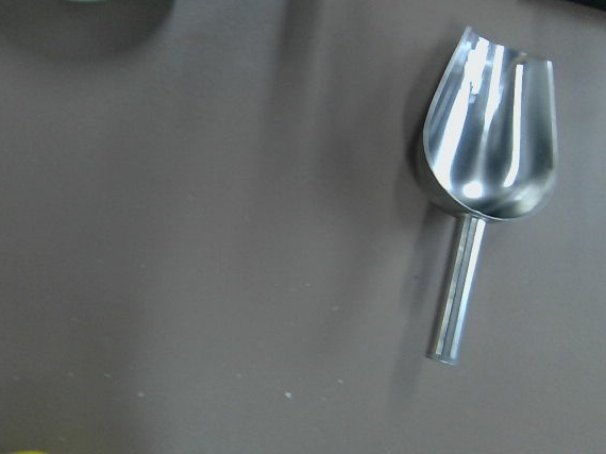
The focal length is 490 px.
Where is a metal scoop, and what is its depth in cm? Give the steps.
Position in the image: (486, 167)
Edges: (430, 196), (549, 196)
Span in the image = 549 - 430 = 119 px
Real span ≈ 7.7 cm
Distance = focal length × real span / span in the image = 490 × 7.7 / 119 = 31.7 cm
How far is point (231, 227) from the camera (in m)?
0.332
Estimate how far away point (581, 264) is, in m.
0.369
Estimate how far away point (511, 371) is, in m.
0.354
